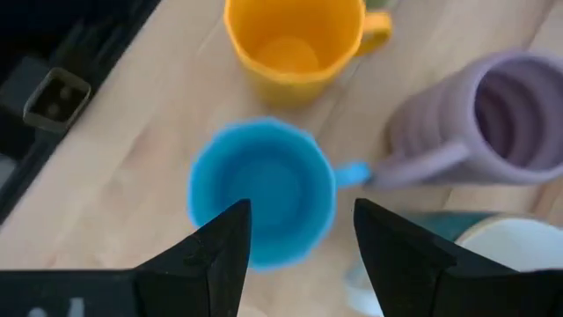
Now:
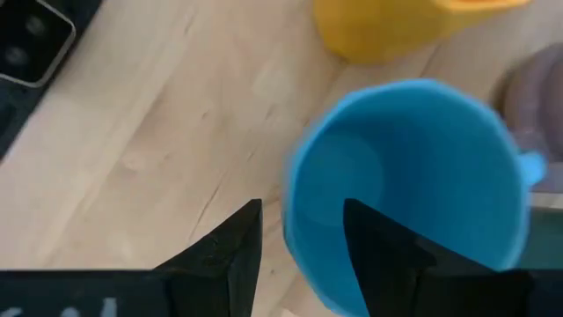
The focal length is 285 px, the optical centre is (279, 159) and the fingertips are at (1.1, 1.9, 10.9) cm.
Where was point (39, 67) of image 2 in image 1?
[66, 114]
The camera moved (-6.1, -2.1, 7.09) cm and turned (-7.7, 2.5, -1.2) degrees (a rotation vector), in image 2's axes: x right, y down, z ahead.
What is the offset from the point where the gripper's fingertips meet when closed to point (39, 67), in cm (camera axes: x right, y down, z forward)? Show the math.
Match in image 1: (66, 114)
Lens distortion: small
Without the rotation = (66, 114) rotated by (7.7, -2.5, 1.2) degrees = (40, 66)
Disparity in x = 40 - 39 = 1 px, too small to triangulate
Estimated depth ≈ 16.4 cm
Right of the camera ≈ -14.0 cm
Down from the camera ≈ -5.4 cm
From the fingertips = (right, down, depth) - fingertips = (-14.0, -5.4, 16.4) - (1.1, 1.9, 10.9) = (-15.1, -7.3, 5.5) cm
Would the fingertips close on that exact spot? no
